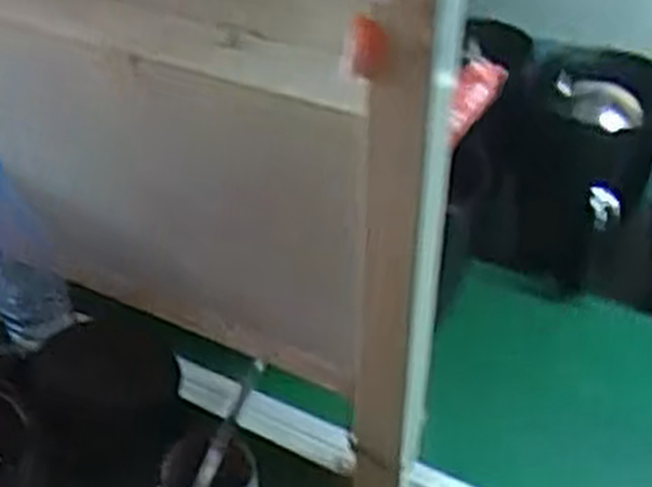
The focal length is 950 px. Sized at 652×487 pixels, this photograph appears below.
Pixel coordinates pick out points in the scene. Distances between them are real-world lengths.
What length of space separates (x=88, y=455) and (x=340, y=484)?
0.209 m

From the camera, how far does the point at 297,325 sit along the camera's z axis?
740mm

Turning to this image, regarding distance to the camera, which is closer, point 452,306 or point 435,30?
point 435,30

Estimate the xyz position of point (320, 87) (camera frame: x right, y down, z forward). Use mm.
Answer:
(-4, -87, 547)

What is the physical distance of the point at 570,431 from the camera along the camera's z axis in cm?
92.6

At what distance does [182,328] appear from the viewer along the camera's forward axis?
0.798m

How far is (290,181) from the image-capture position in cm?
64.2

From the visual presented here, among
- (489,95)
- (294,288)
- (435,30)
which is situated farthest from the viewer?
(294,288)

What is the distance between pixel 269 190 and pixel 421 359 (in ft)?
0.524

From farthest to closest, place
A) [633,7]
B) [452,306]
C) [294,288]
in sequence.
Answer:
[633,7] > [452,306] > [294,288]

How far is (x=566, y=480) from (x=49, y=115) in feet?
1.970

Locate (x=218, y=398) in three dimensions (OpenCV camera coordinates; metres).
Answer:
(-0.095, 0.137, 0.823)

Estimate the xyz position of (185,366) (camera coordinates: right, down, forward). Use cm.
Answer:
(-12.4, 10.8, 82.5)

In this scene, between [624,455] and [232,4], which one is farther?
[624,455]

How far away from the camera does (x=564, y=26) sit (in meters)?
1.034

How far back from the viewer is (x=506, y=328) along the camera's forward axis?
0.912 metres

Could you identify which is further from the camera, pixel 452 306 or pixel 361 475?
pixel 452 306

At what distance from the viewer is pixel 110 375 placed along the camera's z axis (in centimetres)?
78.0

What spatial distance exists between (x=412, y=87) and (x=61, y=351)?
38.9 centimetres

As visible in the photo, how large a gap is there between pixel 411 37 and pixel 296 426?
0.429m

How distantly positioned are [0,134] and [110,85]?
0.446ft

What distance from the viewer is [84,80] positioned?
24.92 inches

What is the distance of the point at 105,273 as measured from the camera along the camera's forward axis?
0.789 meters
